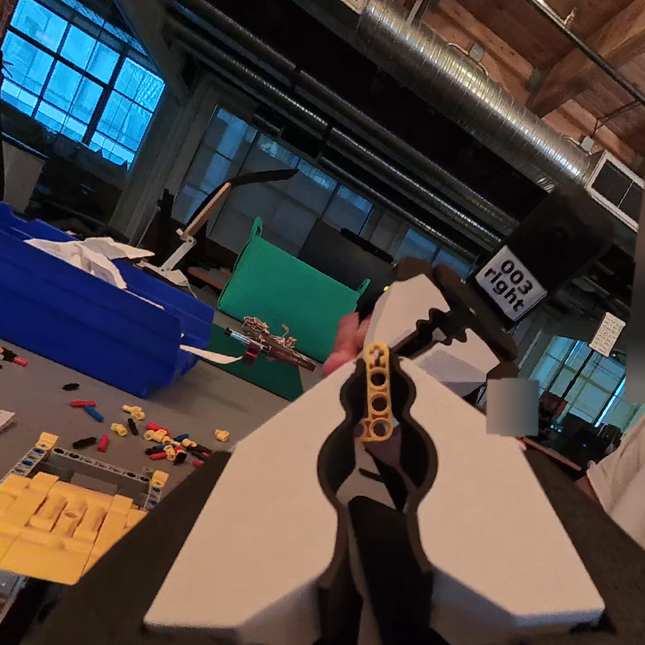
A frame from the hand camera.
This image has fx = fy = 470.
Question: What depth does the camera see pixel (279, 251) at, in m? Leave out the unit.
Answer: 1.546

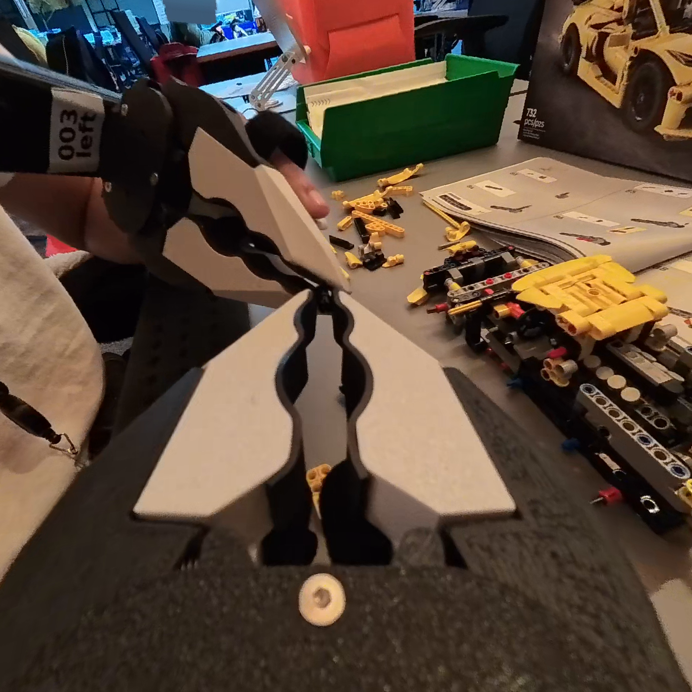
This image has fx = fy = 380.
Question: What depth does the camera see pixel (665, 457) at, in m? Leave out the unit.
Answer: 0.178

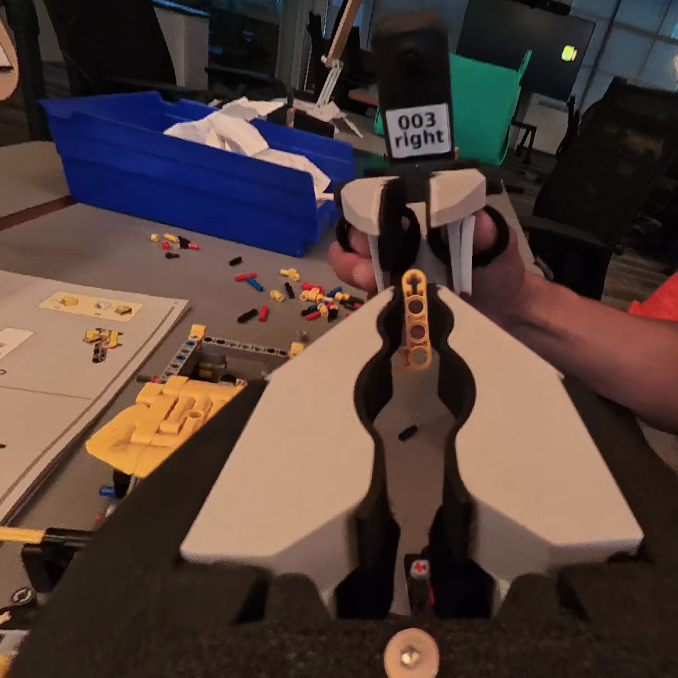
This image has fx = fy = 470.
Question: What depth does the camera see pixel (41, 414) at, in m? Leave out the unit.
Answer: 0.309

